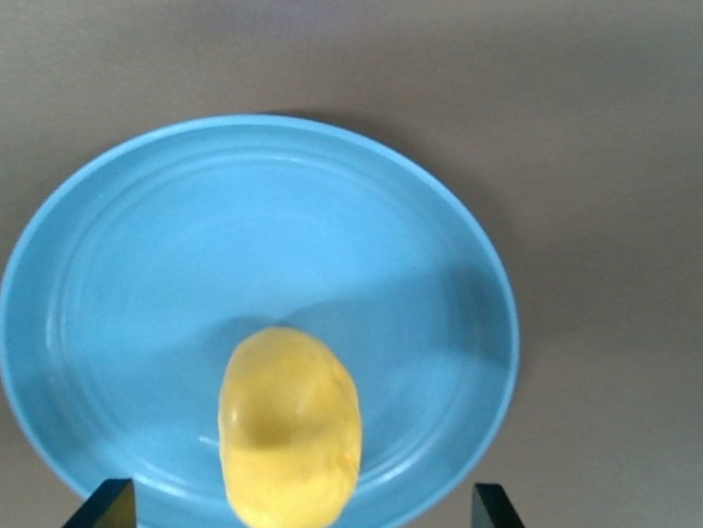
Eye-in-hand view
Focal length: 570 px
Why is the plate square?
The plate isn't square; it is round.
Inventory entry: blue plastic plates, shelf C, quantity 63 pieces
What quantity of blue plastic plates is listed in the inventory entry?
63 pieces
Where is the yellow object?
On the blue plate
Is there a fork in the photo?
No, there isn't.
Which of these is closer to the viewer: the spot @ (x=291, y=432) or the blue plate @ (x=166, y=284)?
spot @ (x=291, y=432)
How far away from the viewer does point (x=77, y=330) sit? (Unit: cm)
22.5
